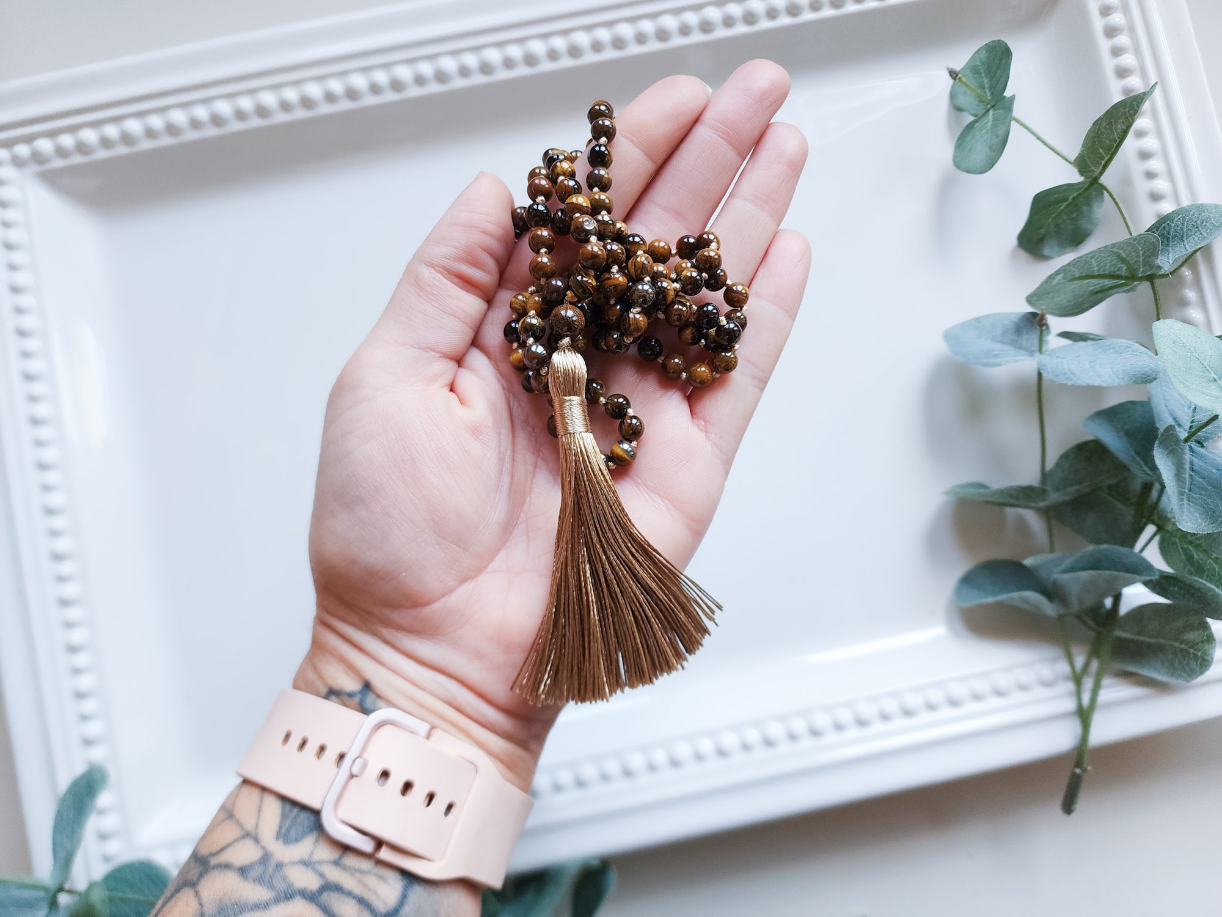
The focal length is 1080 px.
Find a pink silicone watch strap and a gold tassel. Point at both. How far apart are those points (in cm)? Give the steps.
Pink silicone watch strap: at (391, 788), depth ~ 24.7 cm
Gold tassel: at (603, 577), depth ~ 26.1 cm
Gap across the image ~ 6.8 cm
Depth gap = 26.1 - 24.7 = 1.4 cm
Total distance = sqrt(gap across the image**2 + depth gap**2) = sqrt(6.8**2 + 1.4**2) = 6.9 cm
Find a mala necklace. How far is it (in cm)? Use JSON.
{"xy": [548, 345], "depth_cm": 26.6}
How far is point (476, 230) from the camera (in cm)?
26.5
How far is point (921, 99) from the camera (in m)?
0.341
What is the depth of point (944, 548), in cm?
33.2
